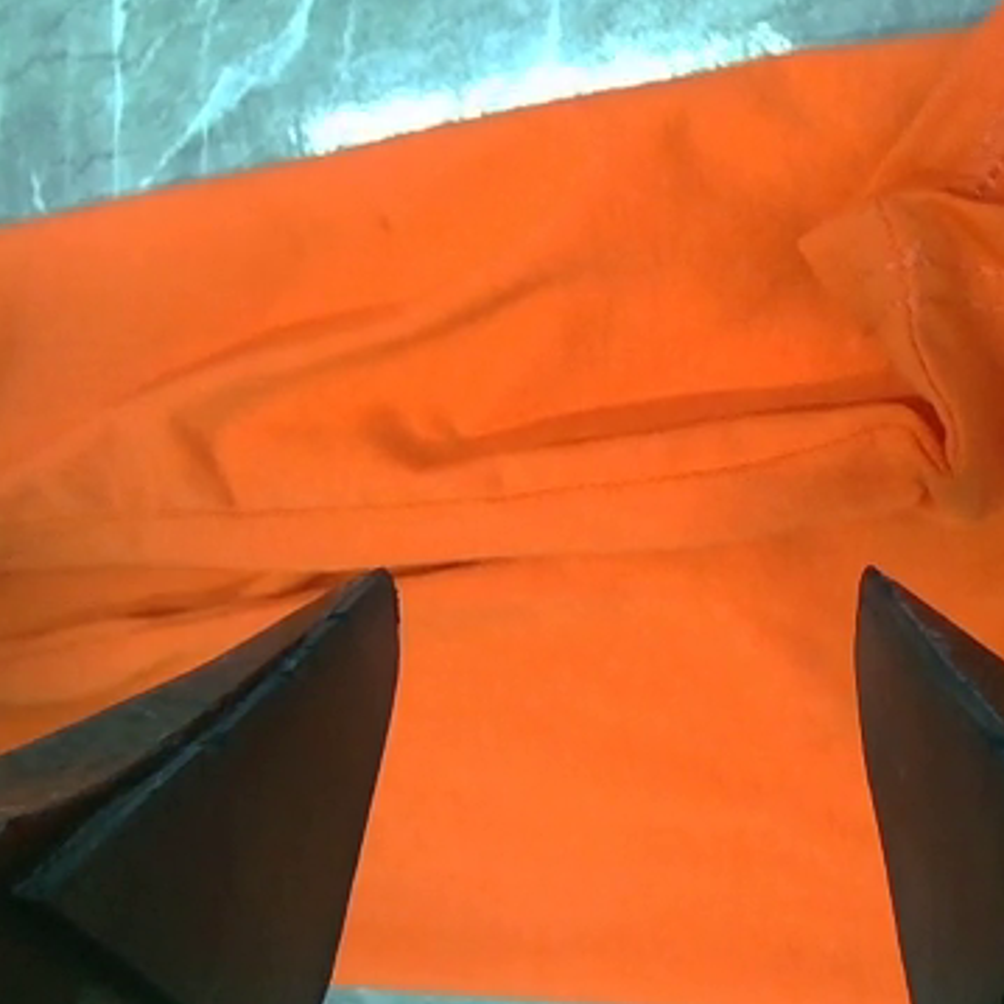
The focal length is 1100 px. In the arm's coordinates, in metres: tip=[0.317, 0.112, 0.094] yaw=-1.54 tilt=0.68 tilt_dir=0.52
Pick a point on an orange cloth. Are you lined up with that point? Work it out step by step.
Orange cloth: at (622, 364)
Where the gripper would land if it went straight down: (752, 476)
Error right in the image ≈ -0.034 m
Error up in the image ≈ 0.015 m
Image right, in the arm's axes = (cos(yaw), sin(yaw)) = (cos(-1.54), sin(-1.54)) = (0.031, -1.000)
Image up, in the arm's axes = (-sin(yaw), cos(yaw)) = (1.000, 0.031)
Move = error right * image right + error up * image up = -0.034 * (0.031, -1.000) + 0.015 * (1.000, 0.031) = (0.014, 0.034) m
New position = tip + move = (0.317, 0.112) + (0.014, 0.034) = (0.331, 0.146) m
Length of the move = sqrt(0.014^2 + 0.034^2) = 0.037 m
Lined up (within 0.02 m)? 0.037 >= 0.02, so no
